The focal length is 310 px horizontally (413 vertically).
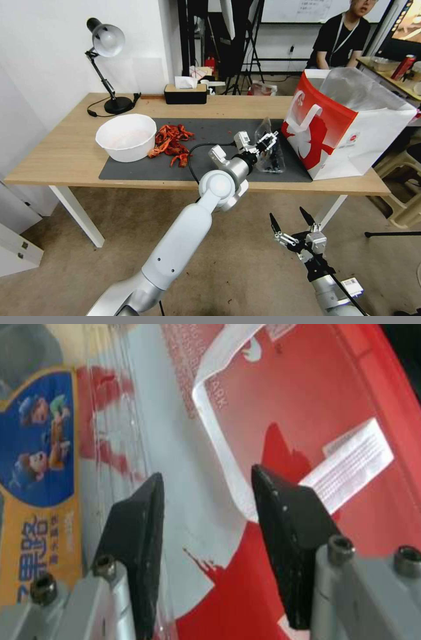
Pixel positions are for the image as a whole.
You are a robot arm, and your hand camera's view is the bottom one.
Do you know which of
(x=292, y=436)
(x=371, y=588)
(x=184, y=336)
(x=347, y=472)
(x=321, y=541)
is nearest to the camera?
(x=371, y=588)

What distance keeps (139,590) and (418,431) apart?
7.81 inches

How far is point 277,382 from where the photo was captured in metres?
0.247

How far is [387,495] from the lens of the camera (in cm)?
20.9

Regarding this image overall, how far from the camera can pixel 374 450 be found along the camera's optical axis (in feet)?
0.674

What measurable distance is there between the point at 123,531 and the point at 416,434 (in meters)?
0.195

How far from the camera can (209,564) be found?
0.247m

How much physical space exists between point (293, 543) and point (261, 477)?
31 mm

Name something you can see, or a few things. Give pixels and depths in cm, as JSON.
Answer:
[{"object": "takeout bag", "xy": [284, 383], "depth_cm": 24.6}]

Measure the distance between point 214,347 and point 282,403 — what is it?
61 mm

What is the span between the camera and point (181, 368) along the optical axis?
0.284m

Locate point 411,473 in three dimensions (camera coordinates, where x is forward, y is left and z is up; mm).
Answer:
(206, -124, 4)

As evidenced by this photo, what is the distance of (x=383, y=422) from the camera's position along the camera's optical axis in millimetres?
217

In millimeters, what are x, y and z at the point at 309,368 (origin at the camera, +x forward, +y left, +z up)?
(243, -74, 64)

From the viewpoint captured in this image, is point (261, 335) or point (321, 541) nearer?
point (321, 541)

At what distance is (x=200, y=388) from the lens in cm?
22.5

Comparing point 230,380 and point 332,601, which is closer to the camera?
point 332,601

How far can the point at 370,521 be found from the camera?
0.690 ft
